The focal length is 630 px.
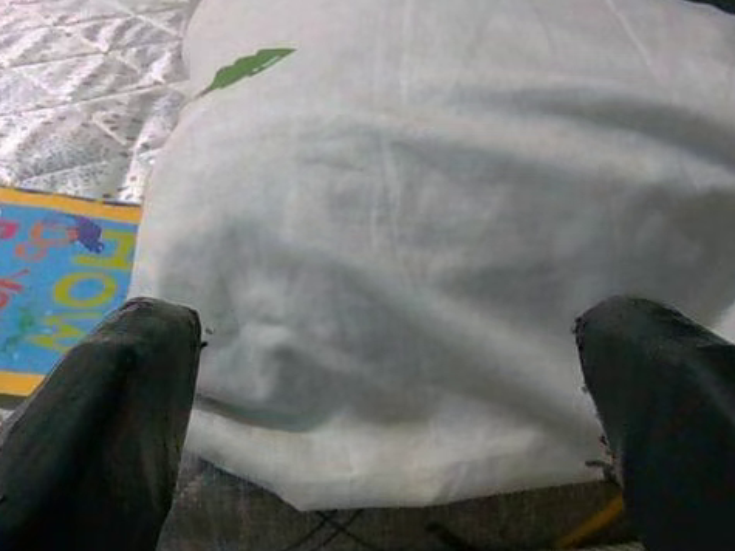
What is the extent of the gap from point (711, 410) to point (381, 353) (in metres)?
0.17

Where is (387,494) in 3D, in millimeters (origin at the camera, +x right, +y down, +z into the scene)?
(8, 86, 247)

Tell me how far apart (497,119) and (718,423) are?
185 millimetres

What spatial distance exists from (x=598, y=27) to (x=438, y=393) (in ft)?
0.55

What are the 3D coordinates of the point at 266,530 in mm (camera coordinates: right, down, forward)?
(-44, 112, 276)

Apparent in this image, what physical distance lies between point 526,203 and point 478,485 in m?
0.11

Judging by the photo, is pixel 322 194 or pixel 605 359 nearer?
pixel 605 359

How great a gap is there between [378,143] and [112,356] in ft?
0.59

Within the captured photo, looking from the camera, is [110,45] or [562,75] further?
[110,45]

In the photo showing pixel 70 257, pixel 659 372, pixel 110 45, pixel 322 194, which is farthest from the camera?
pixel 110 45

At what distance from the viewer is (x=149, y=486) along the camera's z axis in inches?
3.05

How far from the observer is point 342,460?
24.6 cm

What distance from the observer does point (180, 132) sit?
261mm

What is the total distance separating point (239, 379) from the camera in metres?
0.24

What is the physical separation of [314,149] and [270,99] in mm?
33

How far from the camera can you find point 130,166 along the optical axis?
1.499 feet

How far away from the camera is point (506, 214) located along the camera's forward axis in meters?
0.23

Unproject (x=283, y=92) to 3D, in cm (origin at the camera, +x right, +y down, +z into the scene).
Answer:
(-3.4, -7.4, 25.3)

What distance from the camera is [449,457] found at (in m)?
0.25

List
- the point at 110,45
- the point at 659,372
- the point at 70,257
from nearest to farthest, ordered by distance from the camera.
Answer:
1. the point at 659,372
2. the point at 70,257
3. the point at 110,45

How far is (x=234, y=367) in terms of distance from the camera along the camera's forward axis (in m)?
0.24

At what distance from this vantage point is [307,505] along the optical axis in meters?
0.25
